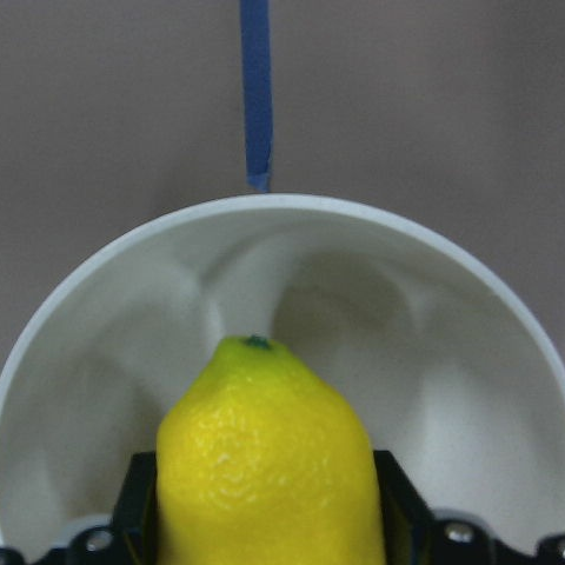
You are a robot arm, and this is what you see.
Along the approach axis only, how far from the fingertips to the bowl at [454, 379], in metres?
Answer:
0.025
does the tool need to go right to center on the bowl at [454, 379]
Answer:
Yes.
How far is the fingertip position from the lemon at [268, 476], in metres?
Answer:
0.037
